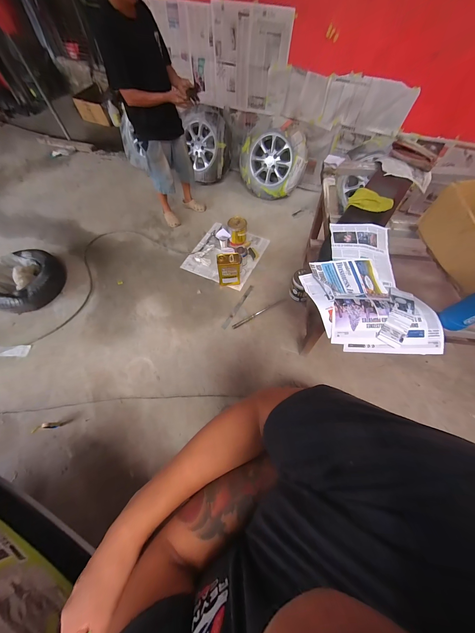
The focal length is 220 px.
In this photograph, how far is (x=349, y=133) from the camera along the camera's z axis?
70.78 inches

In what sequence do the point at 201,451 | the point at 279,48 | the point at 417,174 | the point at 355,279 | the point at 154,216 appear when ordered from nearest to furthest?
1. the point at 201,451
2. the point at 355,279
3. the point at 417,174
4. the point at 279,48
5. the point at 154,216

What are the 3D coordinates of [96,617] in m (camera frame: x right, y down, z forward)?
(-0.138, 0.295, 0.219)

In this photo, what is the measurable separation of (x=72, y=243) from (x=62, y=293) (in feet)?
1.657

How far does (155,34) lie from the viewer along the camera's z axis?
1250mm

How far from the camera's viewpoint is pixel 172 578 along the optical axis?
22.4cm

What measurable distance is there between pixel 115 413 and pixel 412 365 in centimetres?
189.9

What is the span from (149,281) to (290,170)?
5.116ft

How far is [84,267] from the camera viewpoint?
187.8 centimetres

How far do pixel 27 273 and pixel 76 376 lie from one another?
2.981 feet

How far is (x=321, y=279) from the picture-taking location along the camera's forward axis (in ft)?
2.862

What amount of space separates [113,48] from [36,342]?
71.88 inches

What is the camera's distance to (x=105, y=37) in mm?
1173

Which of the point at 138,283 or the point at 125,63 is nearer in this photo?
the point at 125,63

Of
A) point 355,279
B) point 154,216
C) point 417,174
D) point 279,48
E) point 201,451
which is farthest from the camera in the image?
point 154,216

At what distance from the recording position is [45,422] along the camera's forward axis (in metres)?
1.279

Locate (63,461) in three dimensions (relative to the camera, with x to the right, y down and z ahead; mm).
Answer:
(-923, 770, 1190)

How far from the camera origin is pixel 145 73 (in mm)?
1320

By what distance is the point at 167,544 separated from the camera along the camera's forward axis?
0.796 feet

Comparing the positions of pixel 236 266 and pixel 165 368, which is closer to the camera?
pixel 165 368

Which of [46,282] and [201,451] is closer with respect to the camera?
[201,451]

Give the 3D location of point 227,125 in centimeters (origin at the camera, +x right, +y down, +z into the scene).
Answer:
(-9.3, -179.4, 209.7)

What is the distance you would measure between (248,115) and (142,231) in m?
1.398
